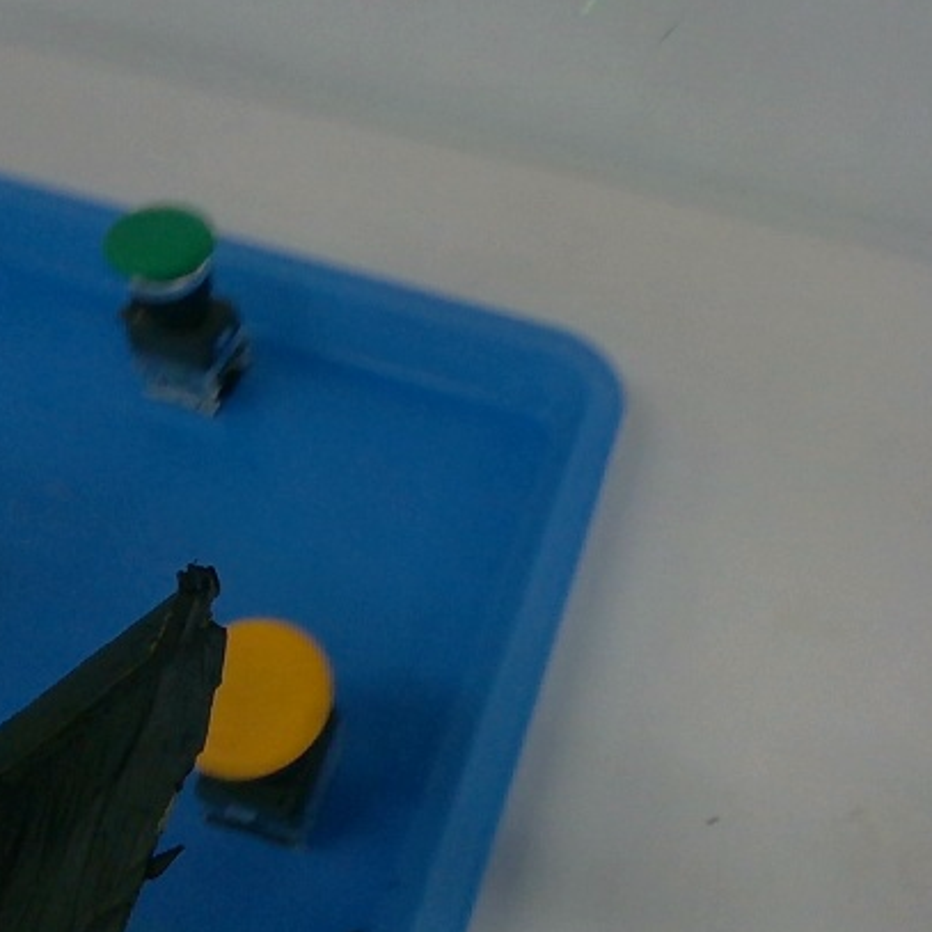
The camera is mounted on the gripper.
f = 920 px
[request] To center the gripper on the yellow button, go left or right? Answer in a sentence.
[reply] Horizontally, the yellow button is offset from the gripper to the left.
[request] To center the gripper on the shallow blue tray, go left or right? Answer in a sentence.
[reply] Horizontally, the shallow blue tray is offset from the gripper to the left.
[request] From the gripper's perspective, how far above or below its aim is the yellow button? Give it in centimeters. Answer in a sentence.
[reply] In gripper coordinates, the vertical delta from the gripper's pointing axis to the yellow button is 9.8 centimeters down.
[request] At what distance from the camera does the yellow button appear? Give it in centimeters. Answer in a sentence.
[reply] The image puts the yellow button at a depth of 22.0 centimeters.
